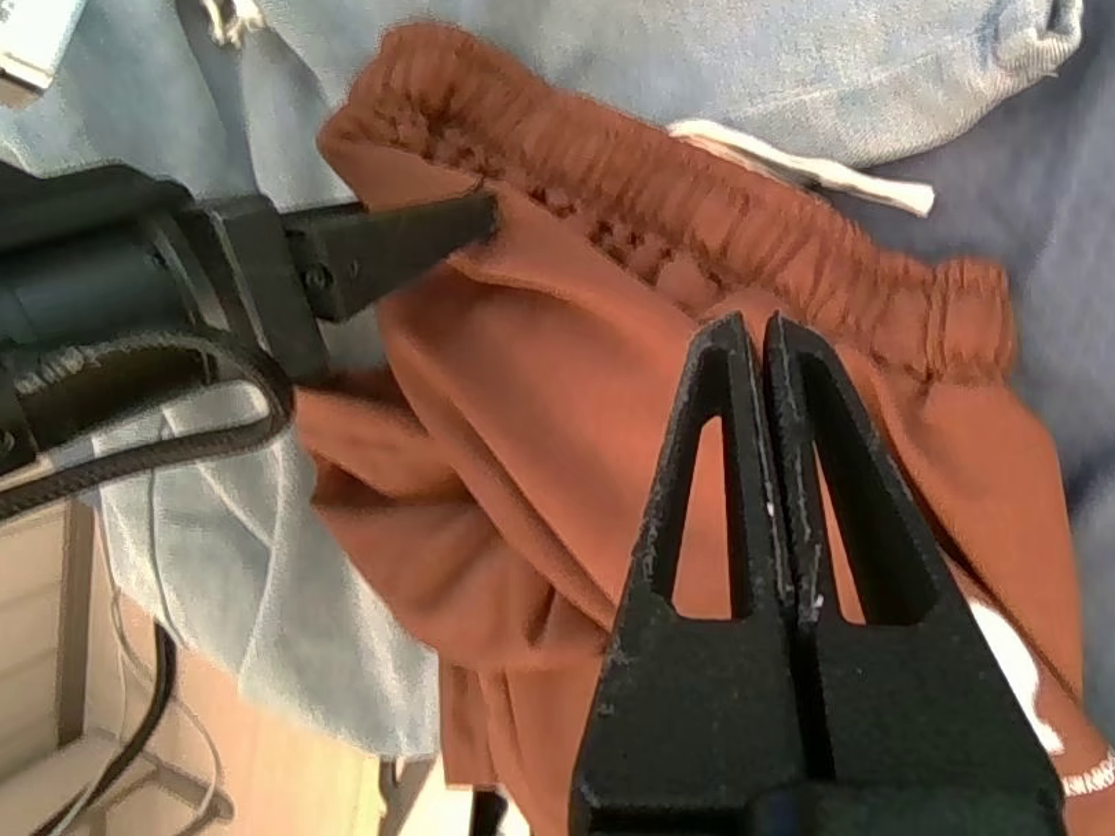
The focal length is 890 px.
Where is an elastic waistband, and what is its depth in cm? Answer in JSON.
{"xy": [923, 315], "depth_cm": 26.1}
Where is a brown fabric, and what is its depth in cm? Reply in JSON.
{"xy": [483, 448], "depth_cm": 27.5}
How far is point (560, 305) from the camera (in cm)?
26.9
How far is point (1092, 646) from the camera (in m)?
0.302
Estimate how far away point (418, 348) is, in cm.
27.0
